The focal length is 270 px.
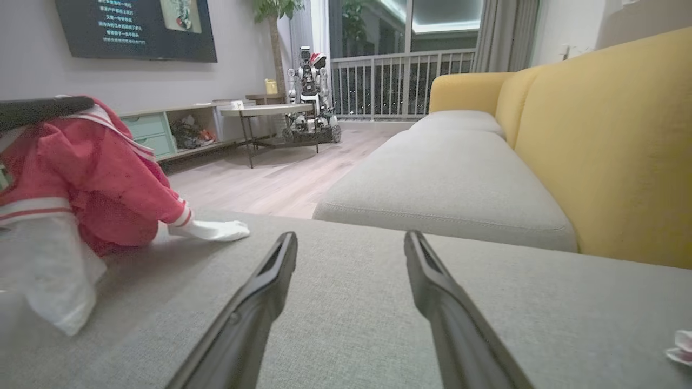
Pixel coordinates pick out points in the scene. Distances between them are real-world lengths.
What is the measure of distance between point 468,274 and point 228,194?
1.67m

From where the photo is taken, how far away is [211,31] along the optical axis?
8.295 ft

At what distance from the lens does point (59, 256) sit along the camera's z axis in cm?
22.9

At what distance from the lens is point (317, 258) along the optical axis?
0.34 meters

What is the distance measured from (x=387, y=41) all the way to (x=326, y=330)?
4.25 meters

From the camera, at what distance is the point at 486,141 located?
109.6cm

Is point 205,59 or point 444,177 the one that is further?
point 205,59

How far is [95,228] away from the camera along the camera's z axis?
303 millimetres

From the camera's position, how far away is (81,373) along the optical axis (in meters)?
0.21

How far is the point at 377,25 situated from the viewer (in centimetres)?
360.8

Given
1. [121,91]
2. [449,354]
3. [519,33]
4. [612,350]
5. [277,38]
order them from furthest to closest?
[277,38] > [519,33] > [121,91] > [612,350] > [449,354]

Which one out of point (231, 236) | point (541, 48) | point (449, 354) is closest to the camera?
point (449, 354)

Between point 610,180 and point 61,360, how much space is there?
77.6 centimetres

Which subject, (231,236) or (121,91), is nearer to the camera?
(231,236)

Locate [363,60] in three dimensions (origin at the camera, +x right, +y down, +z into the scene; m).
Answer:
(0.242, -2.228, 3.774)

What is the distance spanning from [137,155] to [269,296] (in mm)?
297

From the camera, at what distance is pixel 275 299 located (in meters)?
0.08

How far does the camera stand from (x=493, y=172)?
28.06 inches

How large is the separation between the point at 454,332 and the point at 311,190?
1661mm

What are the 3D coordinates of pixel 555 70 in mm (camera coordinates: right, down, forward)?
(766, -537, 947)

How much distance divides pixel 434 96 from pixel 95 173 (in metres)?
2.88

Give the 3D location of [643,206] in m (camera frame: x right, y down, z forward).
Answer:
(0.471, -0.017, 0.401)

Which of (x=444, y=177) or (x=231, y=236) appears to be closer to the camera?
(x=231, y=236)
